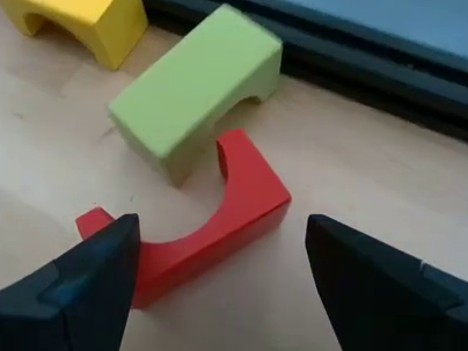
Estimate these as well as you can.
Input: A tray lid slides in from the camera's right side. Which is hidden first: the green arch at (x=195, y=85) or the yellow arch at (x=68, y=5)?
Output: the green arch
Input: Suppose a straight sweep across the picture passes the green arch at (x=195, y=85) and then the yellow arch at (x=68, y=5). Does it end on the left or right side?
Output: left
